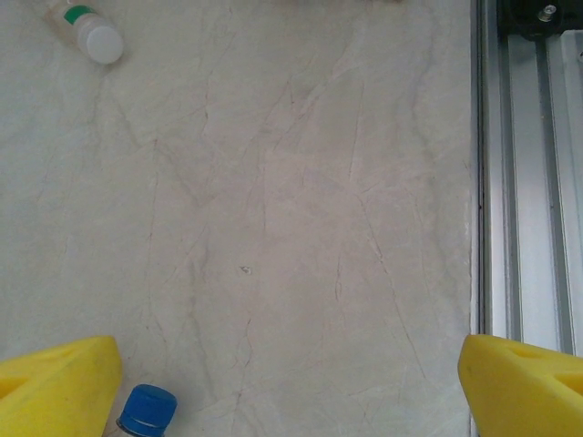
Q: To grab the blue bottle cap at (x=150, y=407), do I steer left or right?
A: left
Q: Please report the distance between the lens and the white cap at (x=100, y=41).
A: 35.2 centimetres
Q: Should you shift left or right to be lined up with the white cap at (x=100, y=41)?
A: left
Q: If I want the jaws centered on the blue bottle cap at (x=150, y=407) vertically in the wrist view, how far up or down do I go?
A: 12.7 centimetres down
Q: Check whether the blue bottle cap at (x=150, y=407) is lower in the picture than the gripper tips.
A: yes
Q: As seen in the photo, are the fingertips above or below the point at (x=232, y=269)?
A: below
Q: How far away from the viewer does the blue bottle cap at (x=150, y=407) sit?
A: 21.8 centimetres
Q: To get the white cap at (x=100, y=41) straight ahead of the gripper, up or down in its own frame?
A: up
